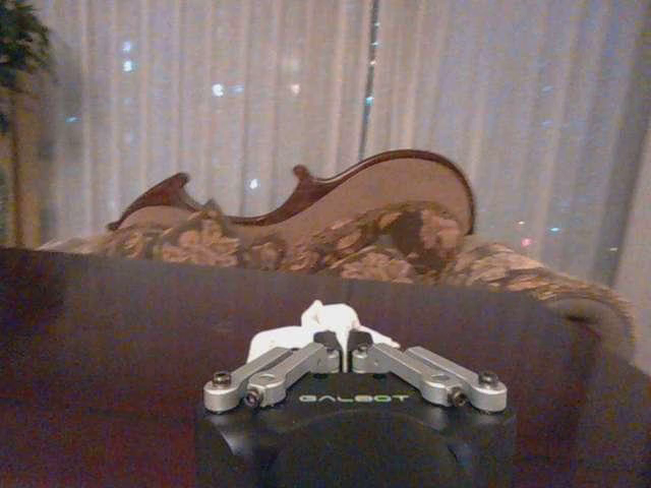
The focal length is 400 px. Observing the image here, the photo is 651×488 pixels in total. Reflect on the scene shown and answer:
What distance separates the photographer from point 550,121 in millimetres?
2372

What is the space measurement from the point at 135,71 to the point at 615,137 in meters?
2.926

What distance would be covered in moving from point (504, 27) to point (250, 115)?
1573 millimetres

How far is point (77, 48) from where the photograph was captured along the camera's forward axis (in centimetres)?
237.9

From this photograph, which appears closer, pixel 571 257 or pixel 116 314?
pixel 116 314

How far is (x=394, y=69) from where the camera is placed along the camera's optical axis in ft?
7.761

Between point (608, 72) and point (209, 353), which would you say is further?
point (608, 72)

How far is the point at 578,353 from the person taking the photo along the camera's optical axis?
16.91 inches

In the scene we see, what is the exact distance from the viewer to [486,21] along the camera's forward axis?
2.299 metres

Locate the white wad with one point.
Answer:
[316, 327]

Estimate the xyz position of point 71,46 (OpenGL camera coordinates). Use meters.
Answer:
(-1.508, 1.212, -2.378)

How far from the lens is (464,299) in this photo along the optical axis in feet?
1.897

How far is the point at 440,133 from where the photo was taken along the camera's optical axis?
241.3 cm

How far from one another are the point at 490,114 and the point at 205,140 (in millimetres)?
1739

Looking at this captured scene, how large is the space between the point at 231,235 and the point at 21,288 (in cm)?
114.1

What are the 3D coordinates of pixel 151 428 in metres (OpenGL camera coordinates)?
(-0.108, -0.115, -0.249)

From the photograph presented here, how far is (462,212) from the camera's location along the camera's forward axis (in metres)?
1.817

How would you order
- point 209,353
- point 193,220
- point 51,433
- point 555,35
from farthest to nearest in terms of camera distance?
point 555,35
point 193,220
point 209,353
point 51,433
